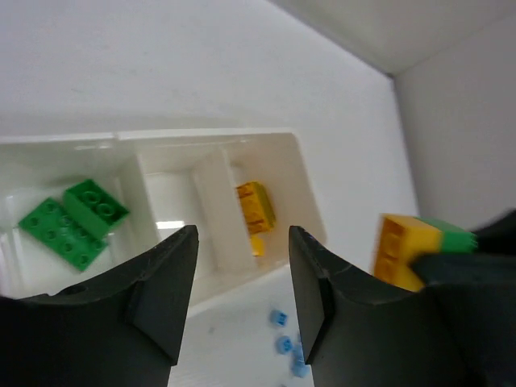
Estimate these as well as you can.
Input: If the hand sits mid-frame, which side of it, right or left, has less room to spare because of the small green brick @ (49, 223)? Format: JSON
Output: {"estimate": "left"}
Input: Suppose the right side of the image were blacked out. Would the green lego @ (90, 205) be hidden? Format: JSON
Output: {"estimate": "no"}
Input: Is the green lego @ (90, 205) closer to the image's right edge than to its left edge? Format: JSON
Output: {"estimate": "no"}
